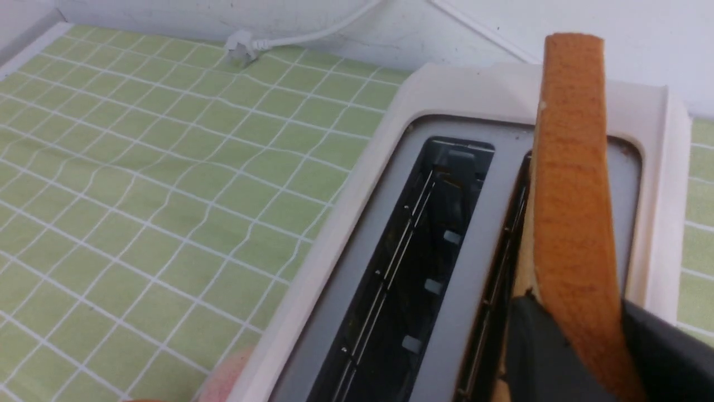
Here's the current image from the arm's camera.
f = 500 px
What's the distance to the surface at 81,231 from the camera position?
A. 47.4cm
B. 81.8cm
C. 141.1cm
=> A. 47.4cm
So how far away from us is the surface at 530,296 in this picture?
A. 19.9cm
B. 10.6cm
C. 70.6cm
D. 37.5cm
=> B. 10.6cm
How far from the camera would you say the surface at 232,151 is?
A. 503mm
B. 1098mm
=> A. 503mm
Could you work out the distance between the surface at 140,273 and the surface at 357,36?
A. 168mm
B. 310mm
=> B. 310mm
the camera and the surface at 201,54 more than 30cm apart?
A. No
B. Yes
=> B. Yes
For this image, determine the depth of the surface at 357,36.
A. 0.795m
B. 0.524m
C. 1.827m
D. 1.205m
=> B. 0.524m
